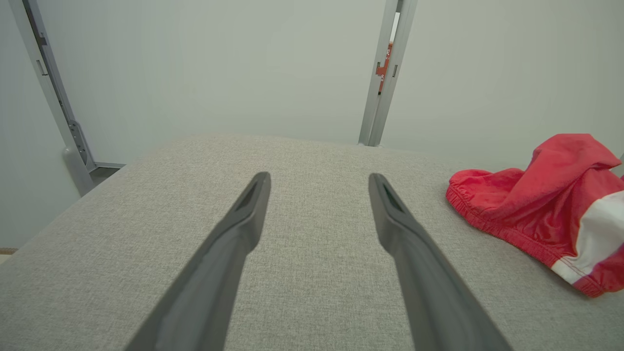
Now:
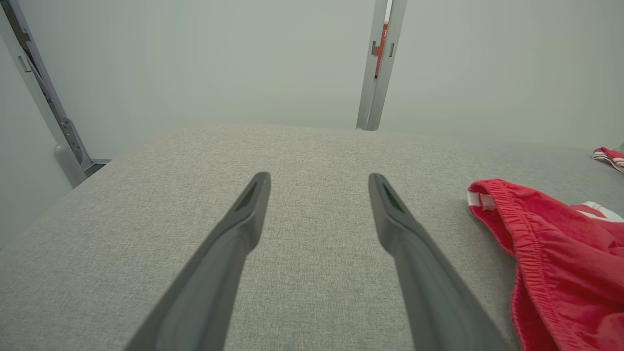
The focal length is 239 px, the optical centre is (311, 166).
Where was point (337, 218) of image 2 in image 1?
[347, 229]
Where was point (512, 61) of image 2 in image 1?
[508, 85]
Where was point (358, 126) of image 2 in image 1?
[360, 141]
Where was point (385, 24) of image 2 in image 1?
[390, 44]
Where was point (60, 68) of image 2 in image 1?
[72, 73]
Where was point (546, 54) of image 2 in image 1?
[541, 80]
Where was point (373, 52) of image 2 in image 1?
[377, 72]
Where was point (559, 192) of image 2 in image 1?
hidden
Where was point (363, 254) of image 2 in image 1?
[372, 263]
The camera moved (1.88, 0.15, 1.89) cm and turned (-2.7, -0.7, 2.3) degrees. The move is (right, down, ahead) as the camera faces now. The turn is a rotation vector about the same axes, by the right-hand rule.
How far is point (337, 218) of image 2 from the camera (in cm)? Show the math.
In image 1: (347, 229)
Lens distortion: small
Without the rotation = (347, 229) rotated by (2.7, 0.7, -2.3) degrees = (352, 216)
Parallax in x = 352 - 337 = 15 px
Pixels from centre = 352 - 311 = 41 px
Depth = (focal length × move right - pixels from centre × move ahead) / parallax = (239 × 1.88 - 41 × 1.89) / 15 = (449.32 - 77.49) / 15 = 371.83 / 15 = 24.8 cm
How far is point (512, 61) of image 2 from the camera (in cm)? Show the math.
In image 1: (508, 85)
Lens distortion: too large to triangulate
Estimated depth ≈ 67.2 cm
